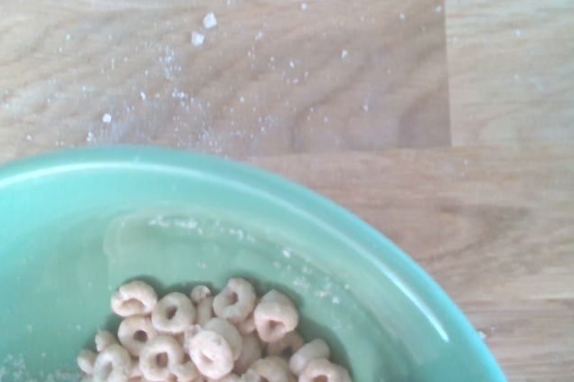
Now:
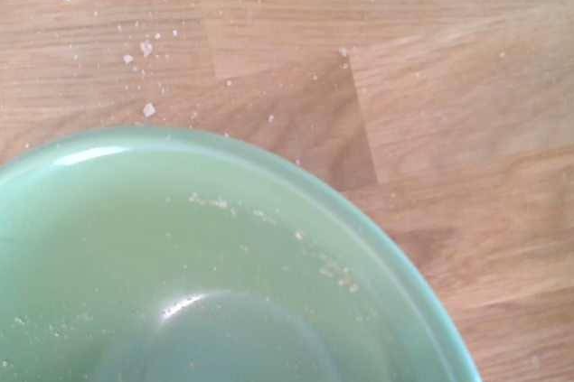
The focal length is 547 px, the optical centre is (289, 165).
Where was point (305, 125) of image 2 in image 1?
[381, 68]
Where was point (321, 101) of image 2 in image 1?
[404, 44]
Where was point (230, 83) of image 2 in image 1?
[304, 6]
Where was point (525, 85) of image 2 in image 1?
out of view
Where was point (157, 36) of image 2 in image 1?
out of view
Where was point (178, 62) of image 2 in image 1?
out of view
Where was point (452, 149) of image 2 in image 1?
[541, 122]
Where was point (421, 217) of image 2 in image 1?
[493, 191]
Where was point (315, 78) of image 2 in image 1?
[402, 16]
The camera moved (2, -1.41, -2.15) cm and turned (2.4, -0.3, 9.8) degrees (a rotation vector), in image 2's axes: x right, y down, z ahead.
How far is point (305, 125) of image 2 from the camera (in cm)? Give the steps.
Same point in image 1: (381, 68)
Lens distortion: small
With the camera's turn undone = (381, 68) rotated by (-2.4, 0.3, -9.8) degrees = (367, 77)
Parallax in x = 367 − 305 = 62 px
Pixels from centre = 367 − 289 = 78 px
Depth = (focal length × move right − pixels from centre × move ahead) ÷ parallax = (547 × 2 − 78 × (-2.15)) ÷ 62 = (1094 − (-167.7)) ÷ 62 = 1261.7 ÷ 62 = 20.4 cm
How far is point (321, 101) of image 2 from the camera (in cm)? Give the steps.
Same point in image 1: (404, 44)
Lens distortion: small
With the camera's turn undone = (404, 44) rotated by (-2.4, 0.3, -9.8) degrees = (386, 50)
Parallax in x = 386 − 321 = 65 px
Pixels from centre = 386 − 289 = 97 px
Depth = (focal length × move right − pixels from centre × move ahead) ÷ parallax = (547 × 2 − 97 × (-2.15)) ÷ 65 = (1094 − (-208.55)) ÷ 65 = 1302.55 ÷ 65 = 20.0 cm
